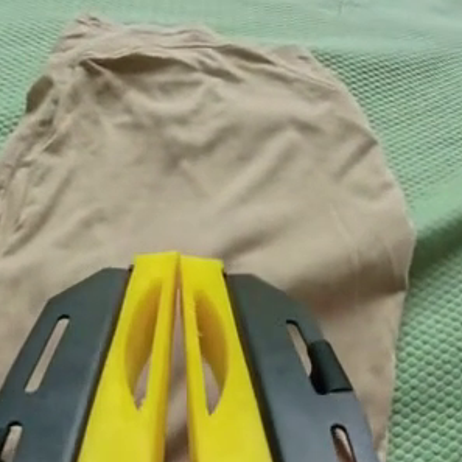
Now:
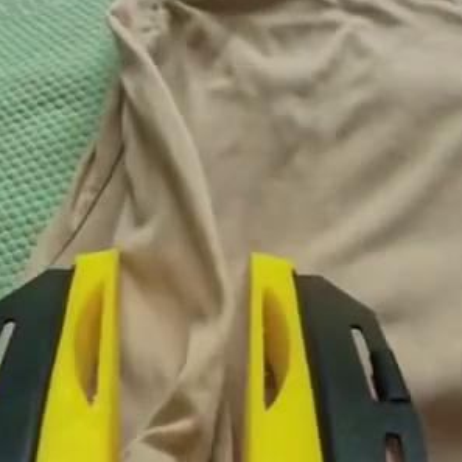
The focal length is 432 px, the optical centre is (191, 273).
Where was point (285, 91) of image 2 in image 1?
[170, 121]
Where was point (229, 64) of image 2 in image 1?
[128, 106]
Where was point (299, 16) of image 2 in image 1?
[175, 76]
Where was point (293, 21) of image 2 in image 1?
[171, 79]
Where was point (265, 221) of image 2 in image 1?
[164, 200]
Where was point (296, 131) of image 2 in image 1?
[179, 145]
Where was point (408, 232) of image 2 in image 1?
[257, 201]
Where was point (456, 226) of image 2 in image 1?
[286, 196]
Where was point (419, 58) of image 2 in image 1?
[254, 101]
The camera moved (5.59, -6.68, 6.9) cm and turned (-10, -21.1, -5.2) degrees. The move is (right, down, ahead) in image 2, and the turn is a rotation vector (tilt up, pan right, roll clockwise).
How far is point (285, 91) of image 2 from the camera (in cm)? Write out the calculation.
In image 1: (170, 121)
Lens distortion: too large to triangulate
Depth by eye ≈ 19.0 cm
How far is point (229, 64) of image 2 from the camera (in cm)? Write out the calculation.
In image 1: (128, 106)
Lens distortion: too large to triangulate
Depth by eye ≈ 20.2 cm
